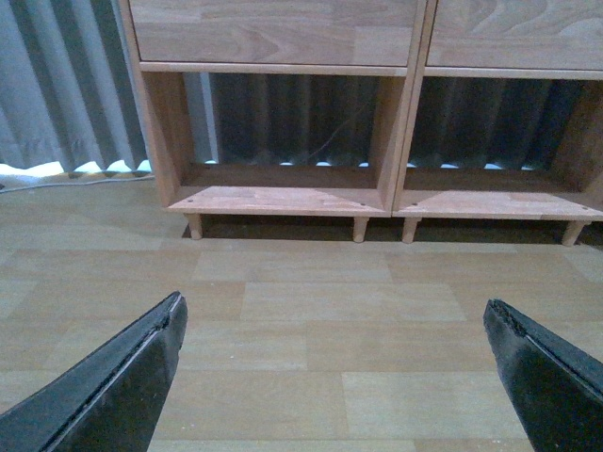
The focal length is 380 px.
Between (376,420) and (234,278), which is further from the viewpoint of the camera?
(234,278)

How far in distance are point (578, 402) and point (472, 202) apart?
1057 mm

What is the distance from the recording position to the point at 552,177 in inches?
45.34

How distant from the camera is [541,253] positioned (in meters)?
1.023

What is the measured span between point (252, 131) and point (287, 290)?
0.557m

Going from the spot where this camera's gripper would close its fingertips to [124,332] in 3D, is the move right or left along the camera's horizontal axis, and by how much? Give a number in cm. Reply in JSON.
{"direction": "left", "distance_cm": 4.7}

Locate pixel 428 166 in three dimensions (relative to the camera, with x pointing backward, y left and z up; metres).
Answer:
(-1.228, -0.416, 0.212)

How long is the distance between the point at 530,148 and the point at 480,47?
0.621 meters

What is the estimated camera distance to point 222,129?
1176 mm

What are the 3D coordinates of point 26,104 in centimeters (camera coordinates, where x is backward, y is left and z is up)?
(-114.4, 84.2, 38.8)

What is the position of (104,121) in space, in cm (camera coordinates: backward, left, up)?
(-121.6, 64.2, 35.9)

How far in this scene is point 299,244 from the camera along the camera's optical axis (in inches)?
40.68

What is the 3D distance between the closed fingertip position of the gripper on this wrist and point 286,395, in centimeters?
61.8

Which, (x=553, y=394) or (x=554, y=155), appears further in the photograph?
(x=554, y=155)

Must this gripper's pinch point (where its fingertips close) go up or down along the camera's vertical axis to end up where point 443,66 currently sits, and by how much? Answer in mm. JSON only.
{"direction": "up", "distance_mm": 369}

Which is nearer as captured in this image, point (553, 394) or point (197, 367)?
point (553, 394)

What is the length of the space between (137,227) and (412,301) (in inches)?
30.49

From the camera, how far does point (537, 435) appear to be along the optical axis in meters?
0.082

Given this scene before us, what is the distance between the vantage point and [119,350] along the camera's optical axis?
2.96 inches

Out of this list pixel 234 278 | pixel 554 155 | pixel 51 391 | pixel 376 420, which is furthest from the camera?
pixel 554 155

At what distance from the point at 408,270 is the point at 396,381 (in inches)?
13.22

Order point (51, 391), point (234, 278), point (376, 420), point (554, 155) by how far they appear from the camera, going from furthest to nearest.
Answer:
point (554, 155), point (234, 278), point (376, 420), point (51, 391)

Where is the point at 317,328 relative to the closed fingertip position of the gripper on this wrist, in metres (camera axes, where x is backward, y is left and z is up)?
(-0.688, -0.025, -0.182)

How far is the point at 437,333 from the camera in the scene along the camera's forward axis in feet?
2.572

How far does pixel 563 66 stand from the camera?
0.773m

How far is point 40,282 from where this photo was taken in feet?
2.907

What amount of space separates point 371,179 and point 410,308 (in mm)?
437
